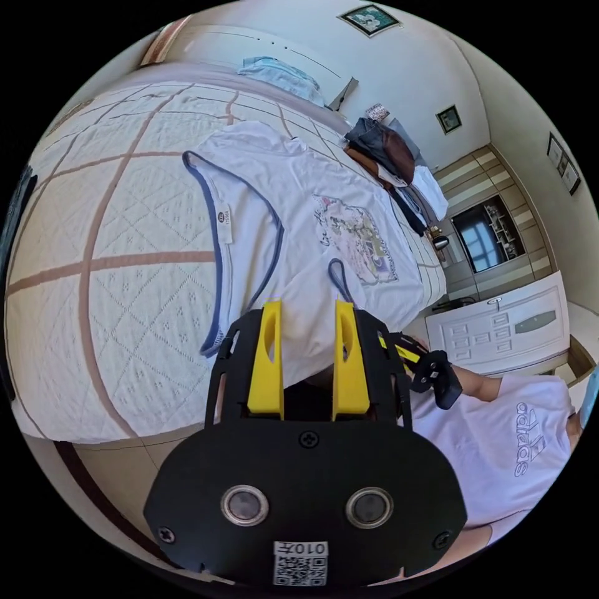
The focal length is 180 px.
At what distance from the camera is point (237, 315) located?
15.7 centimetres

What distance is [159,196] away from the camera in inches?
5.21

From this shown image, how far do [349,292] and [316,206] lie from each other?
151 mm

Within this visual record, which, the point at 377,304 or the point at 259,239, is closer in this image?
the point at 259,239

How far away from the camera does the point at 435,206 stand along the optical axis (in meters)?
0.588

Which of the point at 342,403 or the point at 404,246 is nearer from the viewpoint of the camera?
the point at 342,403

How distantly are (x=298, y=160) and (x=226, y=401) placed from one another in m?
0.419

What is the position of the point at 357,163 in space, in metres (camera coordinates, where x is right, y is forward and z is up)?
(0.238, 0.566, 0.591)

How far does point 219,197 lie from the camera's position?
17.2 cm

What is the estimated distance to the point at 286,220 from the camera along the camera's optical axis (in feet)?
0.709

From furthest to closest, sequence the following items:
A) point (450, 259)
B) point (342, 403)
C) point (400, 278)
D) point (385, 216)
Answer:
point (450, 259)
point (385, 216)
point (400, 278)
point (342, 403)

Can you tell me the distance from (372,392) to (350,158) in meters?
0.822

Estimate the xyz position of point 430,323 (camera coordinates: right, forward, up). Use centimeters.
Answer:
(171.5, 193.1, -23.7)

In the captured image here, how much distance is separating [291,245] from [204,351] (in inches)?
6.12

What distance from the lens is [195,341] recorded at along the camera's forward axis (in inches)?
5.29

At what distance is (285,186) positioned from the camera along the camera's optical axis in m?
0.237

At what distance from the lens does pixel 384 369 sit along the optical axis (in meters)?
0.073

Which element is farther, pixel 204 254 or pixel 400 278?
pixel 400 278

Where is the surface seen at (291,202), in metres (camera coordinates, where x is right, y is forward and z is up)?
(-0.014, 0.233, 0.152)

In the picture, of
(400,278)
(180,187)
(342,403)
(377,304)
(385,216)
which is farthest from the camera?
(385,216)

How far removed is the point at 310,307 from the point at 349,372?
13.7cm

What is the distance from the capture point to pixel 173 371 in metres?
0.121

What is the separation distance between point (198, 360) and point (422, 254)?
2.743 ft
